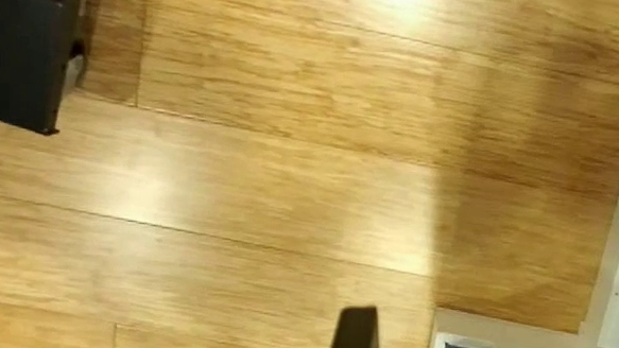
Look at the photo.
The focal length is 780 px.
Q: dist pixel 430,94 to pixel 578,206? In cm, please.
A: ~22.4cm
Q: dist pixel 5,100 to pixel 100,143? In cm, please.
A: ~14.5cm
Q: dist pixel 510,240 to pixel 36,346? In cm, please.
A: ~61.6cm
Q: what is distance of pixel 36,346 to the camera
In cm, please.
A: ~104.8cm
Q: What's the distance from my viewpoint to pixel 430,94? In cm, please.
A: ~91.0cm
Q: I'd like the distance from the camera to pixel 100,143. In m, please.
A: ~0.979m
